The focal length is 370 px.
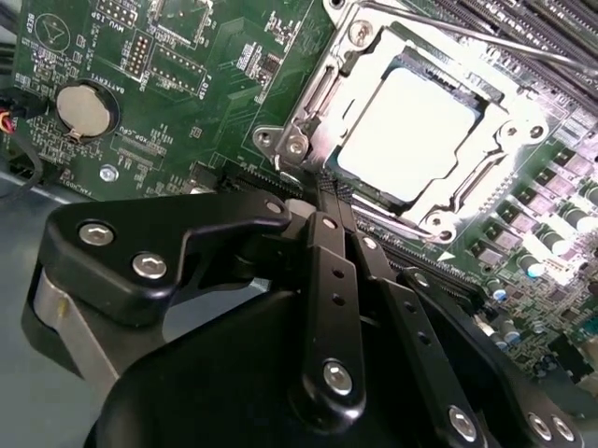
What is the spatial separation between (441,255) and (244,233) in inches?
4.45

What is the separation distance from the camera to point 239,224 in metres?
0.098

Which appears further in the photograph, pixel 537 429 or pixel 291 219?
pixel 291 219

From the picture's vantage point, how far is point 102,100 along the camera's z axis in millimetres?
138

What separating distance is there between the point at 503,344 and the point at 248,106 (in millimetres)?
177

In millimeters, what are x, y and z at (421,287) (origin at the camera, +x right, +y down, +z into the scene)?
(38, 20, 112)

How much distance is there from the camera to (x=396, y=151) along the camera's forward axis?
5.69 inches

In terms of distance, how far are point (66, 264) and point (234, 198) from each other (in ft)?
0.159

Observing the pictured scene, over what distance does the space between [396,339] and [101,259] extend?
0.062 m

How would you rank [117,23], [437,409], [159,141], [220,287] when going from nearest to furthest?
1. [437,409]
2. [220,287]
3. [117,23]
4. [159,141]

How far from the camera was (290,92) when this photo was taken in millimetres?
142

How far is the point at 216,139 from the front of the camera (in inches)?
5.96

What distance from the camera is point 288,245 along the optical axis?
11.0 centimetres

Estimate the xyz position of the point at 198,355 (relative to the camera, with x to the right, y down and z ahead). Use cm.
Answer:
(-1.7, 2.3, 6.3)

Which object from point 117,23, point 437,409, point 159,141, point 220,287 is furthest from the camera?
point 159,141

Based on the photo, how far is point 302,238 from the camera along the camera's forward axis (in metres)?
0.114

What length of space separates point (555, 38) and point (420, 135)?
5.5 cm

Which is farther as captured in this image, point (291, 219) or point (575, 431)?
point (291, 219)

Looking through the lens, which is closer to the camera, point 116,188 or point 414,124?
point 414,124

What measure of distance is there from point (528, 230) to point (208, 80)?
0.149 metres

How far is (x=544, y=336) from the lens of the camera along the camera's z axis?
0.668ft

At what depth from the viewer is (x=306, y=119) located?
141 millimetres

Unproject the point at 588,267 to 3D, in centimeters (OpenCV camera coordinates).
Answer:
(14.2, 2.2, 17.9)
